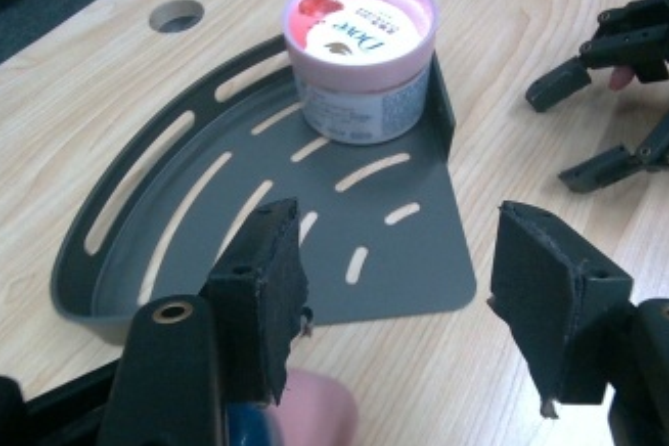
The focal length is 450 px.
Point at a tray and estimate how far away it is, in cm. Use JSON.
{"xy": [226, 154], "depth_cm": 31.3}
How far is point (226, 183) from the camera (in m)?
0.30
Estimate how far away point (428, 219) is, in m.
0.28
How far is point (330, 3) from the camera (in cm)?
27.9
